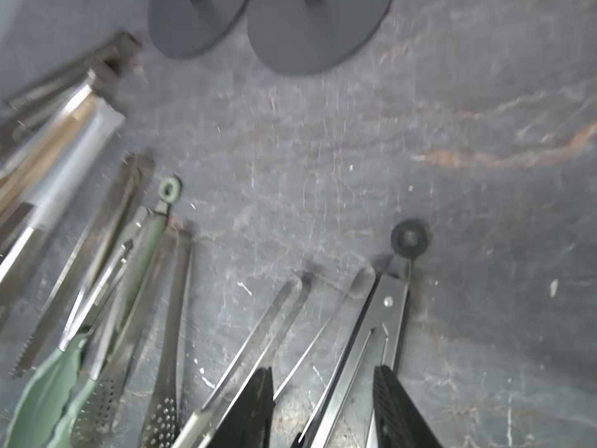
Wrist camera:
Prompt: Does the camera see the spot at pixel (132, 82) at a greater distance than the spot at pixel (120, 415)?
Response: Yes.

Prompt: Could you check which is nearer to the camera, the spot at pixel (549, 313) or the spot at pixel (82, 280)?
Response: Closer: the spot at pixel (549, 313)

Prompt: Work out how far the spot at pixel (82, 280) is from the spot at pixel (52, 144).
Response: My estimate is 15.2 centimetres.

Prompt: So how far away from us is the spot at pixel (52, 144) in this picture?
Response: Looks like 33.5 centimetres.

